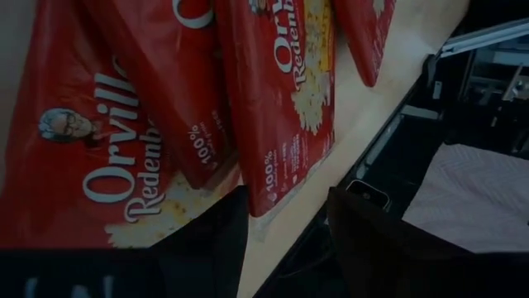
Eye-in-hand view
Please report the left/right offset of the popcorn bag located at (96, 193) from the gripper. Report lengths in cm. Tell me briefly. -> Should be 7 cm to the left.
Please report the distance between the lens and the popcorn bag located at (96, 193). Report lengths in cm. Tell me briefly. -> 9 cm.
